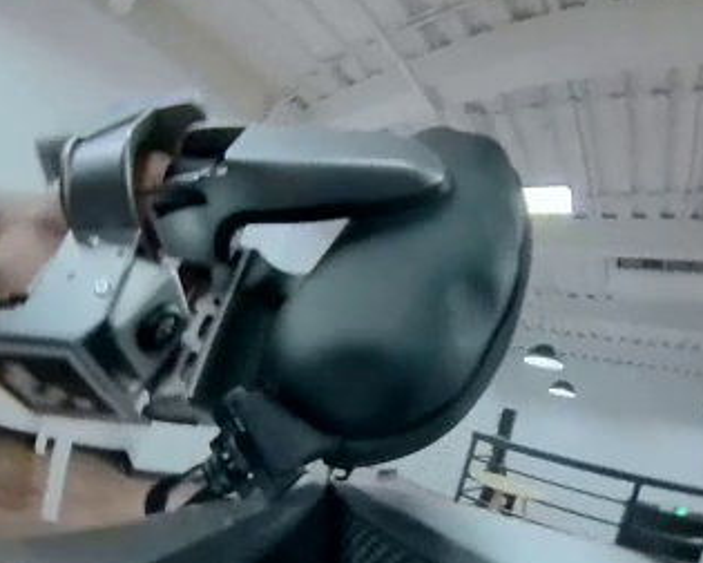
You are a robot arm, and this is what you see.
<question>Not the pixel distance, the real one: how far is point 380,88 from point 552,278 (feet)? Tell me briefly.</question>
<answer>Somewhere around 10.8 ft.</answer>
<question>For point 590,264 and point 380,88, whose distance to the camera is larger? Answer in a sentence.</question>
<answer>Point 590,264 is deeper.</answer>
<question>Compare the depth of point 155,12 and point 552,278. Which is farther? Tell me briefly.</question>
<answer>Probably point 552,278.</answer>
